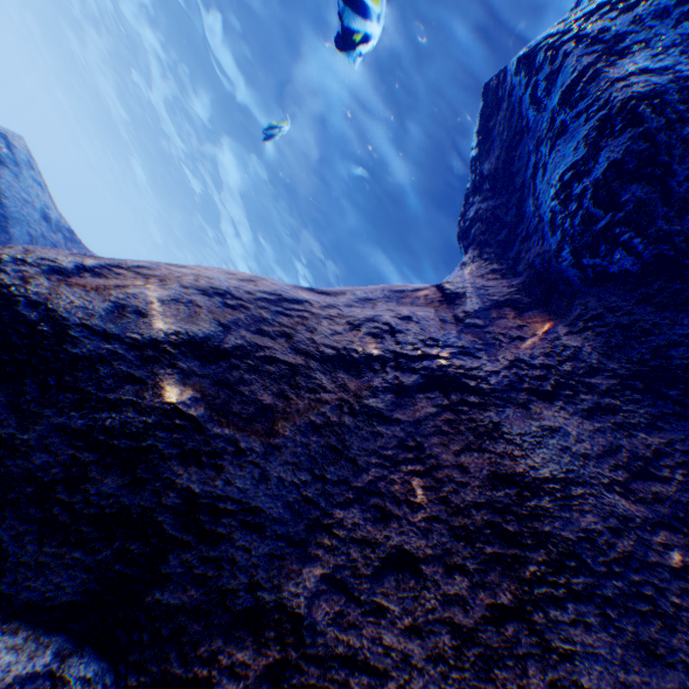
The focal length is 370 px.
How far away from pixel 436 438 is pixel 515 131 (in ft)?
8.59

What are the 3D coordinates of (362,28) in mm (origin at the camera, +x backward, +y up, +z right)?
(-3199, 2652, 150)

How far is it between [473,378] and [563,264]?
1022mm

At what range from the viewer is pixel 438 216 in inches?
386

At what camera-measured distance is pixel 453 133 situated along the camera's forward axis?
27.3ft

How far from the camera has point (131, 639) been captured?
1542mm

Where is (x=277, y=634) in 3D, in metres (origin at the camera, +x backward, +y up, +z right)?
(-1.59, -1.26, -0.29)

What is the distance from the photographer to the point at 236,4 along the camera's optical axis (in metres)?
11.7

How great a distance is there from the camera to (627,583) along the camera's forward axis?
160cm

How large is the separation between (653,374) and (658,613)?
3.74ft

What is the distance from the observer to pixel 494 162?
3399 millimetres

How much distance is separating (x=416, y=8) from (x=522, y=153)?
681 cm

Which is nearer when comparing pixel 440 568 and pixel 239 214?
pixel 440 568

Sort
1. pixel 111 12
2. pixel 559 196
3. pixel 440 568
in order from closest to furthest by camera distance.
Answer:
pixel 440 568 → pixel 559 196 → pixel 111 12

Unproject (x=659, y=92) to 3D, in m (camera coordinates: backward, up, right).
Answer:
(-2.05, 1.34, 1.68)

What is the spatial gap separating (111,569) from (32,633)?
0.33 meters

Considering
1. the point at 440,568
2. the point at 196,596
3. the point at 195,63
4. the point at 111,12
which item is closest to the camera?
the point at 196,596

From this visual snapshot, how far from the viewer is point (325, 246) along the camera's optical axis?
15088 millimetres

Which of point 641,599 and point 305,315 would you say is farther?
point 305,315

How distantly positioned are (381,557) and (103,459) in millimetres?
1385

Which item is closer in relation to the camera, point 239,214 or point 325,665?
point 325,665

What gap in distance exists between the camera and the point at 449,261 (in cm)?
1032

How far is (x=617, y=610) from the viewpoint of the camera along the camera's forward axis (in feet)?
5.07
